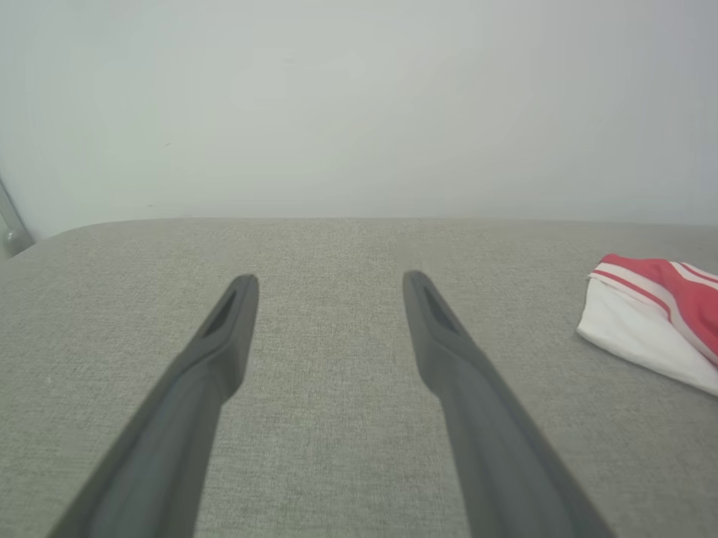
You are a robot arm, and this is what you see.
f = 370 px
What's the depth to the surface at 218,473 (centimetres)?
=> 18.0
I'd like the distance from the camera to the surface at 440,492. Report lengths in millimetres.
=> 175
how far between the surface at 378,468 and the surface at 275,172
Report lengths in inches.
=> 19.9
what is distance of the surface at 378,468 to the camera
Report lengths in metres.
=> 0.183
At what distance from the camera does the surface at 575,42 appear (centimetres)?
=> 48.0
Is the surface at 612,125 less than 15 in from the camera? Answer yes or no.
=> No.
